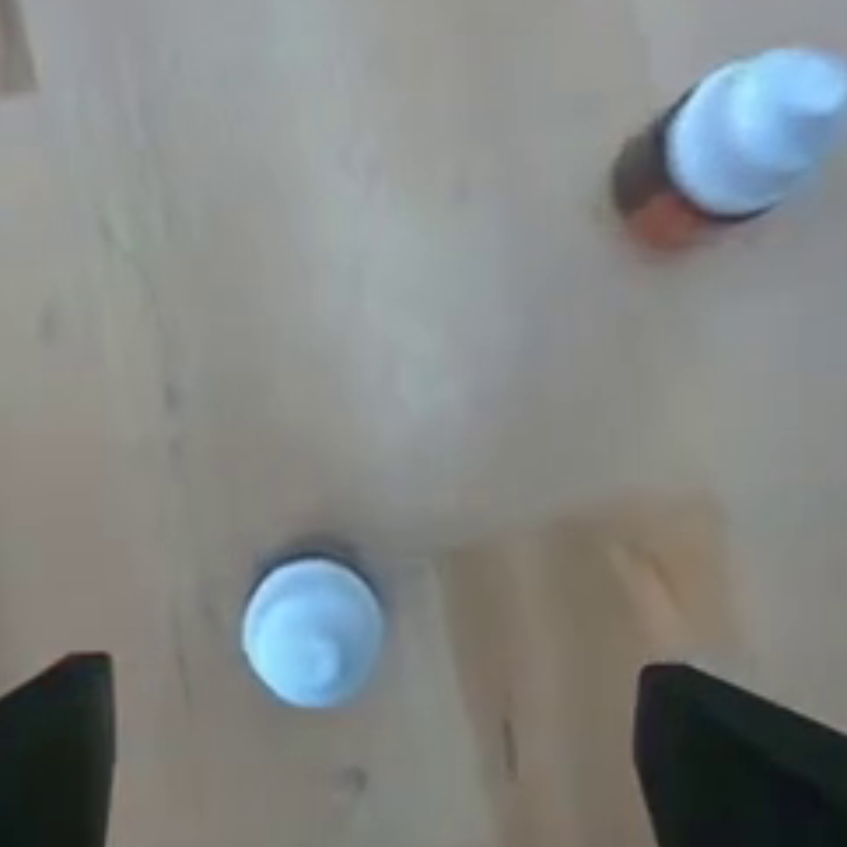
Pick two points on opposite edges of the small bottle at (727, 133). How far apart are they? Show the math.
True size ≈ 1.8 cm
Opposite edges: (693, 92), (782, 200)
Size in the image = sqrt((782 - 693)^2 + (200 - 92)^2) = 140 px
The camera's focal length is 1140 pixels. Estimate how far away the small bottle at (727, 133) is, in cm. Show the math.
Distance from the camera = focal length * true size / size in the image = 1140 * 1.8 / 140 = 14.7 cm
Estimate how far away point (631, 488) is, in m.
0.17
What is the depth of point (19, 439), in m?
0.17
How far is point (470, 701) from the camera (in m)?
0.17
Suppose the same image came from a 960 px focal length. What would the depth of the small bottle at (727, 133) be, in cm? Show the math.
Distance from the camera = focal length * true size / size in the image = 960 * 1.8 / 140 = 12.3 cm
